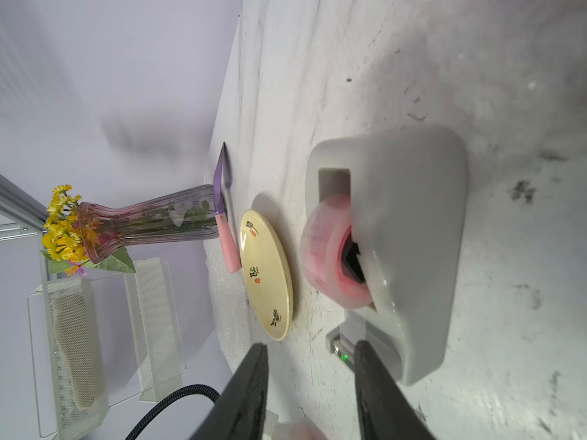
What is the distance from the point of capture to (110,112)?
0.426m

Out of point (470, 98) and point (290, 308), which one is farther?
point (290, 308)

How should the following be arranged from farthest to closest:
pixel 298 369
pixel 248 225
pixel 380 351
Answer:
pixel 248 225
pixel 298 369
pixel 380 351

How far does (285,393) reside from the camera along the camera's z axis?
0.365 m

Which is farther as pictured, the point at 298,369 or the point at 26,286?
the point at 26,286

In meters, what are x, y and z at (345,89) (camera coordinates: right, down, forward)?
(0.035, -0.080, 0.160)

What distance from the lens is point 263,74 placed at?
0.265 m

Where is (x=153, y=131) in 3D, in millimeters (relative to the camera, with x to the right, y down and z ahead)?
(-270, -160, 493)

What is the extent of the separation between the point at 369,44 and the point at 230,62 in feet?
0.916

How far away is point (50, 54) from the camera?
31.6 cm

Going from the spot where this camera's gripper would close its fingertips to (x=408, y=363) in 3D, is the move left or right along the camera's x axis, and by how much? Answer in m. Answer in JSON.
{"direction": "right", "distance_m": 0.051}

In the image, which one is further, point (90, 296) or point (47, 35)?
point (90, 296)

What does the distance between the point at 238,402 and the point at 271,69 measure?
0.260m

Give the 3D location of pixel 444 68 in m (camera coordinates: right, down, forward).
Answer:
(0.067, -0.063, 0.104)

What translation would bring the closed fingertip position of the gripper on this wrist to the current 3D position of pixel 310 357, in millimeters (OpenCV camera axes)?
(14, 90, 175)

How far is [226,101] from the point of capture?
0.398 meters

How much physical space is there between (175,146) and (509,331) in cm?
60.0

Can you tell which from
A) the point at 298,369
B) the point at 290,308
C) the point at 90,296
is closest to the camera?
the point at 290,308

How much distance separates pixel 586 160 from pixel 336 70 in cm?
13.6

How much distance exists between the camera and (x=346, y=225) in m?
0.103

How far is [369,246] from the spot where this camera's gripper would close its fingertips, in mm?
46

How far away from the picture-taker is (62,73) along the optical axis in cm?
34.2

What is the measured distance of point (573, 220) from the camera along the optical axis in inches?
3.02

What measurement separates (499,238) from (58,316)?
808 millimetres

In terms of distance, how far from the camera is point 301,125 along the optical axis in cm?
21.4

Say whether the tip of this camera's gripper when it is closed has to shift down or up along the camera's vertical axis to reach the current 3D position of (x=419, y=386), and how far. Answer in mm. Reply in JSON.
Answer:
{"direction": "down", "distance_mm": 45}

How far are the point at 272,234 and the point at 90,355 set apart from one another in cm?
64.8
